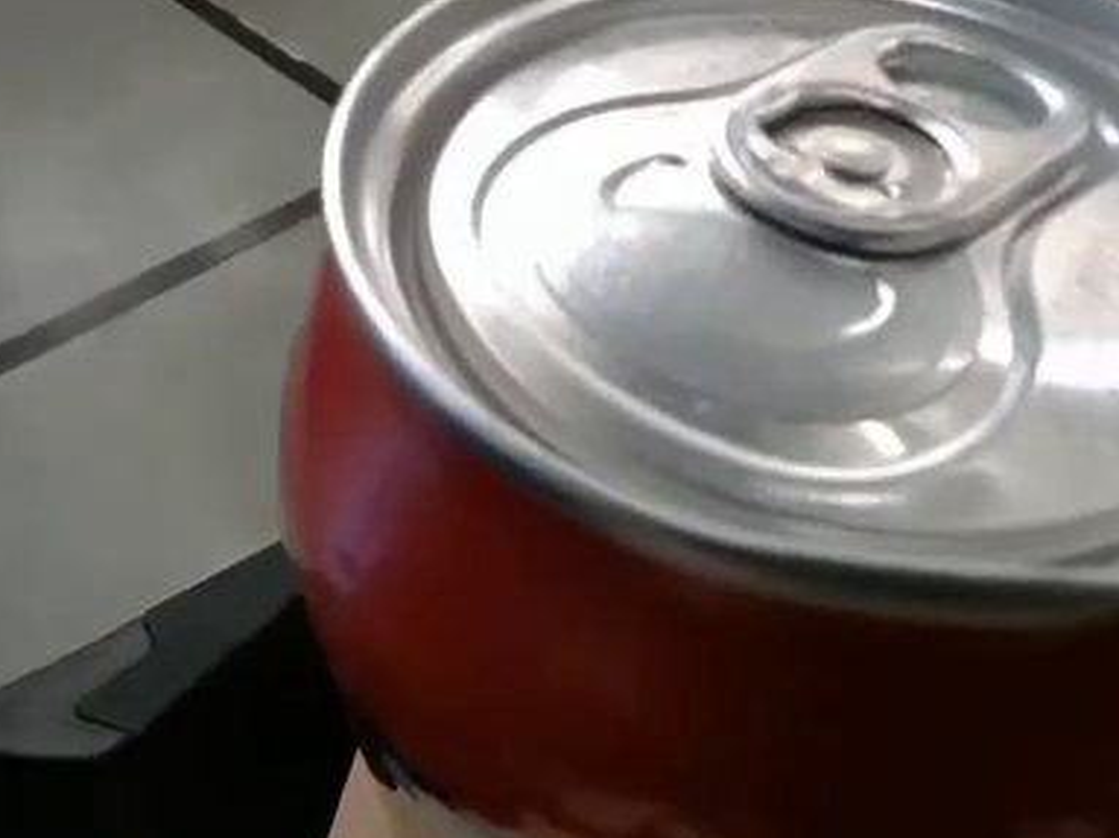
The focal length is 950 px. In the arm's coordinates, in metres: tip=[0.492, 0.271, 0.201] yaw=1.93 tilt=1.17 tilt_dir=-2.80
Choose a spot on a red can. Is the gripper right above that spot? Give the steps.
Red can: at (842, 433)
Spot straight below the gripper: (701, 546)
Error right in the picture ≈ 0.006 m
Error up in the picture ≈ -0.018 m (measured parallel to the ground, though from here the point appears above the landing spot)
Picture right, in the arm's axes = (cos(yaw), sin(yaw)) = (cos(1.93), sin(1.93)) = (-0.352, 0.936)
Picture up, in the arm's axes = (-sin(yaw), cos(yaw)) = (-0.936, -0.352)
Move = error right × picture right + error up × picture up = 0.006 × (-0.352, 0.936) + (-0.018) × (-0.936, -0.352) = (0.015, 0.012) m
Target = tip + move = (0.492, 0.271) + (0.015, 0.012) = (0.507, 0.283) m
Distance to move = √(0.015² + 0.012²) = 0.019 m
Lined up (within 0.02 m)? 0.019 < 0.02, so yes
